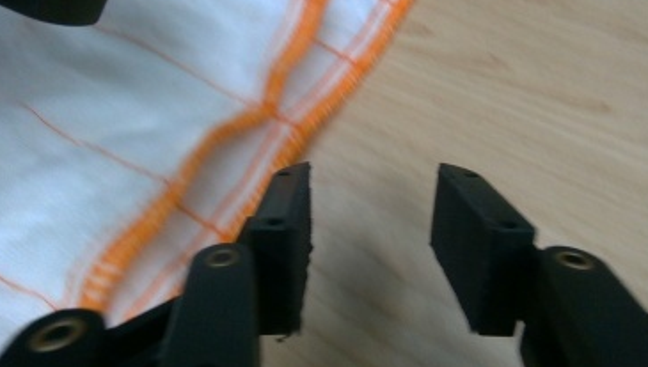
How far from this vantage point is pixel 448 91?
0.527ft

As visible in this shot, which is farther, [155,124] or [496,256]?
[155,124]

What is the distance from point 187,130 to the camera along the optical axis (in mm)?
143

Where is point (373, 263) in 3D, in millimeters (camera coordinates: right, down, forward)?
(16, 26, 124)

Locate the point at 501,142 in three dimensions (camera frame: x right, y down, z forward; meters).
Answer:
(0.070, -0.016, 0.150)

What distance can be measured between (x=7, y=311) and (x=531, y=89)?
0.201 metres

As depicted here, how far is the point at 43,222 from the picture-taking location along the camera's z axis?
0.122 m

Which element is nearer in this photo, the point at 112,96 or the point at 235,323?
the point at 235,323

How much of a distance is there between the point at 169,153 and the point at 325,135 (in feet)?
0.185

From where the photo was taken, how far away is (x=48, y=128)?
14.0 cm

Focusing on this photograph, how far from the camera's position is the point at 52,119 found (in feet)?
0.465

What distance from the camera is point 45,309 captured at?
0.108 m

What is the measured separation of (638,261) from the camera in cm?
12.9

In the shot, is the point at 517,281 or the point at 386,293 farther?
the point at 386,293

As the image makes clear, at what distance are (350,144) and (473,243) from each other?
3.10 inches

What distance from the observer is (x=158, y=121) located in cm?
14.4

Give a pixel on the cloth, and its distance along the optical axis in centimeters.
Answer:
[93,126], 14.1 centimeters

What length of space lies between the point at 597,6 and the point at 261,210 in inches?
8.66
